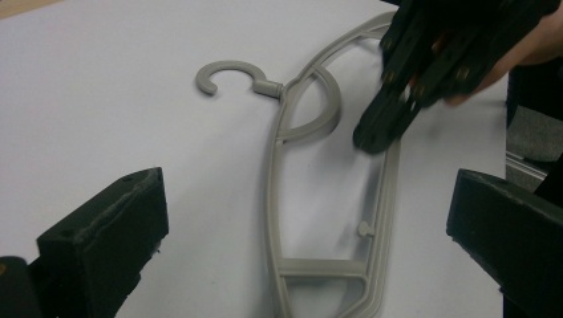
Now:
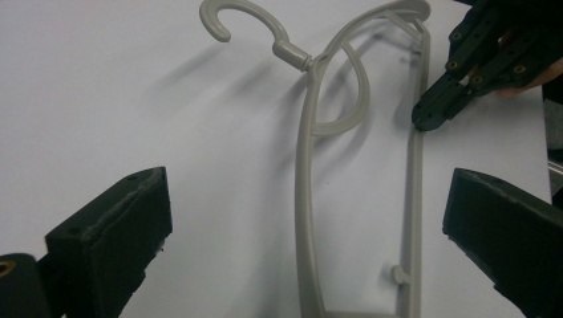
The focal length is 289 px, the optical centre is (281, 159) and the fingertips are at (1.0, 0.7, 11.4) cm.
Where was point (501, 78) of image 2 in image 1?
[444, 85]
